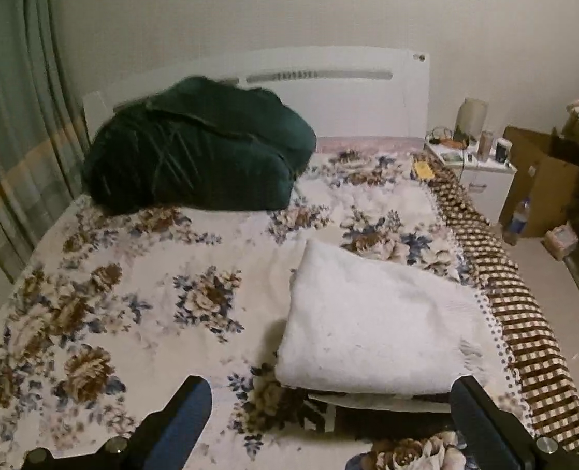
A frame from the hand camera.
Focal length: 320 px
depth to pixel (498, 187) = 132 cm
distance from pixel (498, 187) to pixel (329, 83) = 95 cm
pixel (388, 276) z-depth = 43 cm
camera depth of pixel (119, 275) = 79 cm
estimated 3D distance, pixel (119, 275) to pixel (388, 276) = 71 cm
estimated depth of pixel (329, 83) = 133 cm
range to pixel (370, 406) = 38 cm
